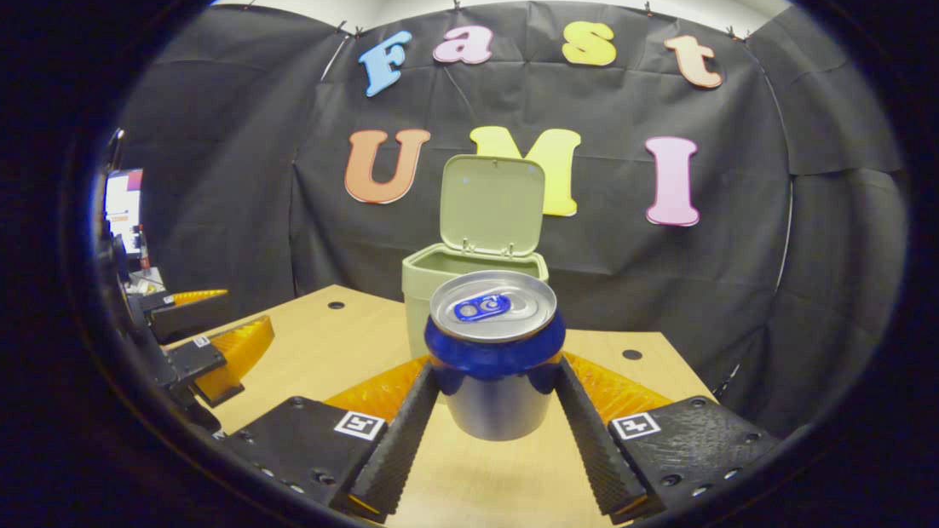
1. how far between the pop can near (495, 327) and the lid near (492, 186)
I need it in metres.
About 0.422 m
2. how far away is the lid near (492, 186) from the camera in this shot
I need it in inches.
About 19.4 in
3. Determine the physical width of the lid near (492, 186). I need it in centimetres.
About 19.3 cm
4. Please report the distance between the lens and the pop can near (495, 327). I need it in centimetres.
About 9.6 cm
